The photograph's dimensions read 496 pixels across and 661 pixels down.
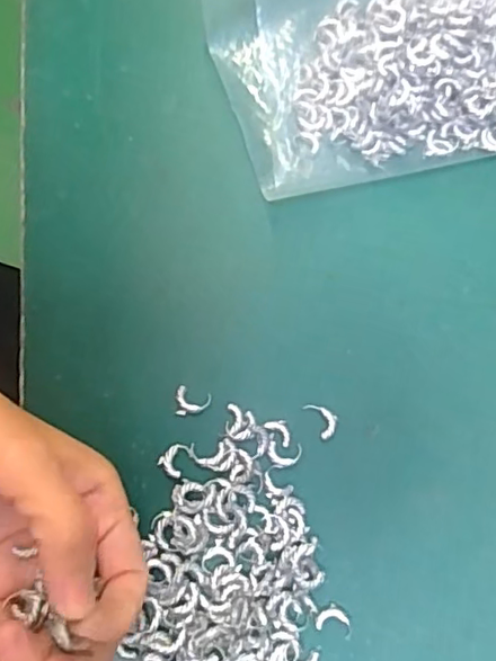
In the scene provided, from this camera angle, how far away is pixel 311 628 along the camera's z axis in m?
0.27

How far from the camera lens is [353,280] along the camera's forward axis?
0.985ft

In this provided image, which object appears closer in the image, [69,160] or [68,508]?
[68,508]

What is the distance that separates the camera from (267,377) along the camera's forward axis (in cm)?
29.0

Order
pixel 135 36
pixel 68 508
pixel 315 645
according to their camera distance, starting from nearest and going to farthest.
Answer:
pixel 68 508
pixel 315 645
pixel 135 36

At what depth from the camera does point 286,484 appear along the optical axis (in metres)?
0.28

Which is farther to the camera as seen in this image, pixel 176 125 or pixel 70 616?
pixel 176 125

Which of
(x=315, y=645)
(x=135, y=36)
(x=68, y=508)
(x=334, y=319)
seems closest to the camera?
(x=68, y=508)

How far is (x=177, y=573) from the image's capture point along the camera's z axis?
0.888 feet

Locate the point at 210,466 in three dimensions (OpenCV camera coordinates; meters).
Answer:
(-0.016, 0.059, 0.281)

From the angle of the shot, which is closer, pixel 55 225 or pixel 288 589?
pixel 288 589

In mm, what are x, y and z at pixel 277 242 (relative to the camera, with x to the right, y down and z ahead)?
(15, -42, 304)

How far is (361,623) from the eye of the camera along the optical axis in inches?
10.63

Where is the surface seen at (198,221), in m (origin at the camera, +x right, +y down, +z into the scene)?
(-0.024, -0.053, 0.307)

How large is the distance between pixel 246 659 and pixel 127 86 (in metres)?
0.27

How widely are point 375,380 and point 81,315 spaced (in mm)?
139

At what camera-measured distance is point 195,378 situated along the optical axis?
29.0 cm

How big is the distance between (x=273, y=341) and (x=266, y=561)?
0.10m

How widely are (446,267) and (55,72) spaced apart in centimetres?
22.0

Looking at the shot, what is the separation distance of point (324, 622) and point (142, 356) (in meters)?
0.14

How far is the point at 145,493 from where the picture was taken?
279 mm

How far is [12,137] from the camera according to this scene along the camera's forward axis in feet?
3.75
